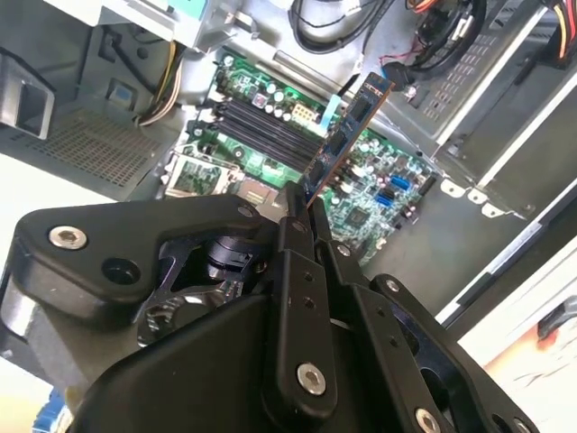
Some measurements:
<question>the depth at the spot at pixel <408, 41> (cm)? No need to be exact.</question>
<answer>31 cm</answer>
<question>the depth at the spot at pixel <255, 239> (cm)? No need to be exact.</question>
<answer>11 cm</answer>
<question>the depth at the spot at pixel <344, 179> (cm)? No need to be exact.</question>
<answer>36 cm</answer>
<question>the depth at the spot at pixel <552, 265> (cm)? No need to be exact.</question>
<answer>23 cm</answer>
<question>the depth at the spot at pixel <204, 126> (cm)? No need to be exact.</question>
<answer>33 cm</answer>
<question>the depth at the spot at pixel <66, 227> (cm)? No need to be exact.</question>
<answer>7 cm</answer>
